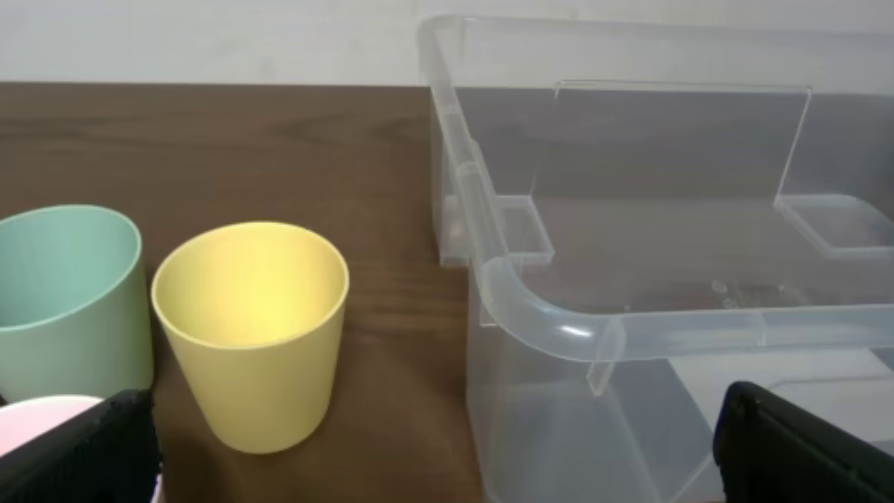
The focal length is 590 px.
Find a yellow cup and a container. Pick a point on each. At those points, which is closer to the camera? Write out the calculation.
Yellow cup: at (250, 286), depth ≈ 27.4 cm
Container: at (717, 189), depth ≈ 45.8 cm
Compare the depths: 27.4 < 45.8
Answer: yellow cup
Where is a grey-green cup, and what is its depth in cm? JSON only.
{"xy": [37, 290], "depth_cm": 27.0}
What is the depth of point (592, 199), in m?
0.448
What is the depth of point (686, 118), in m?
0.422
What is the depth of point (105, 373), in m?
0.244
